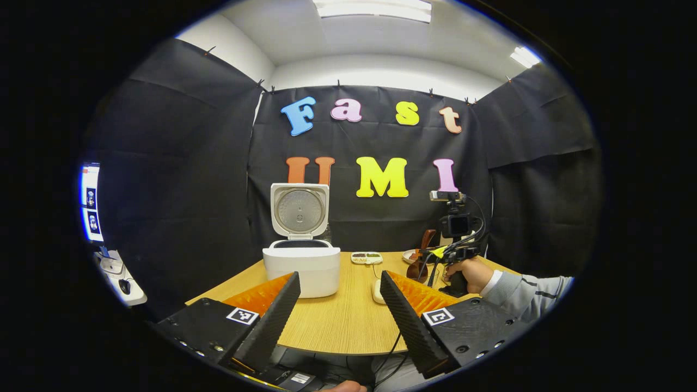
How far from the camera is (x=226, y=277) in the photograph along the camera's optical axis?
0.726 m

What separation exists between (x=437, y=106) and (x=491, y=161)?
629 mm

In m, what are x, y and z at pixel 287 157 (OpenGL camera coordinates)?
(-0.396, 0.295, -1.052)

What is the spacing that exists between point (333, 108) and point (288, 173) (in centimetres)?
61.3

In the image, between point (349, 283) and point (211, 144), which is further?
point (211, 144)

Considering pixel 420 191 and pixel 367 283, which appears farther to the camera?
pixel 420 191

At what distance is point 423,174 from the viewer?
1.048 m

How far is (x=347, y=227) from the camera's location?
1033 mm

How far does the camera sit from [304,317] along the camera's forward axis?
0.331m

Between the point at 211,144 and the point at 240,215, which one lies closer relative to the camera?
the point at 211,144

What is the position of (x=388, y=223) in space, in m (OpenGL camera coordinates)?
(0.247, -0.180, -1.037)

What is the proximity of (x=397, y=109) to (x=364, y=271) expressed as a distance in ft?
3.918

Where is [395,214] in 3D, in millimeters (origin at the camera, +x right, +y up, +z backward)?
(292, -116, -1040)

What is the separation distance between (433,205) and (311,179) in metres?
0.786

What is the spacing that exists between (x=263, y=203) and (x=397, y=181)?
875 millimetres

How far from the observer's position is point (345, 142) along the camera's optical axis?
107.5 centimetres

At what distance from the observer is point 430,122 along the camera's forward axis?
1066 mm

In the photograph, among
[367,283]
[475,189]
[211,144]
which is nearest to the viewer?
[367,283]

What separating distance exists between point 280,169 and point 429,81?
1.577 metres

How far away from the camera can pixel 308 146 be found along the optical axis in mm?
1064

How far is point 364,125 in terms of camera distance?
1.082 m

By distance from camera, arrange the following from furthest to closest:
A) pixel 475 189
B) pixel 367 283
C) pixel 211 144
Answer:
pixel 475 189
pixel 211 144
pixel 367 283

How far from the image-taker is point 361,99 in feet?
3.581
